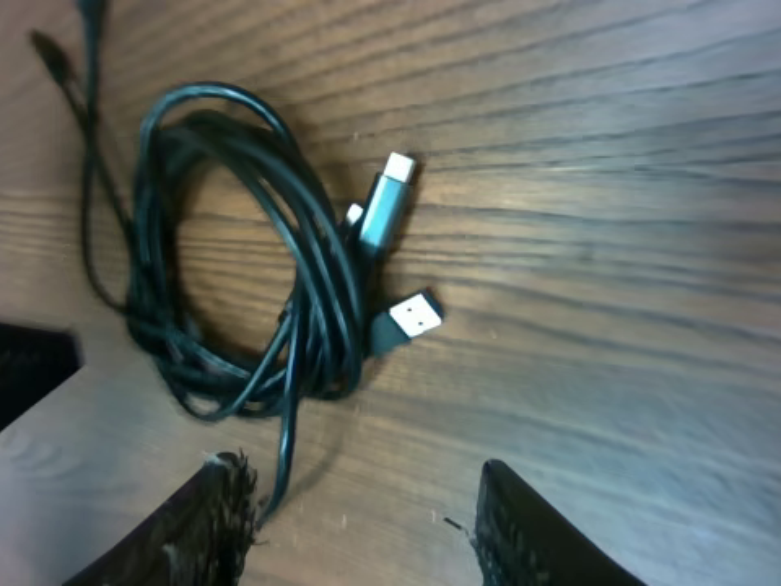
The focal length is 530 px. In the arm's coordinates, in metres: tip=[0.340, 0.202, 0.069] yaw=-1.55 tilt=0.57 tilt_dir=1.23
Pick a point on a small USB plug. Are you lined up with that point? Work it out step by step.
Small USB plug: pixel (412, 316)
Where the gripper would land: (501, 356)
Gap right in the picture ≈ -0.028 m
Gap up in the picture ≈ 0.010 m
Picture right, in the arm's axes = (cos(yaw), sin(yaw)) = (cos(-1.55), sin(-1.55)) = (0.021, -1.000)
Picture up, in the arm's axes = (-sin(yaw), cos(yaw)) = (1.000, 0.021)
Move = gap right × picture right + gap up × picture up = -0.028 × (0.021, -1.000) + 0.010 × (1.000, 0.021) = (0.009, 0.028) m
Target = tip + move = (0.340, 0.202) + (0.009, 0.028) = (0.349, 0.230) m
Distance to move = √(0.009² + 0.028²) = 0.029 m
Lined up (within 0.02 m)? 0.029 ≥ 0.02, so no
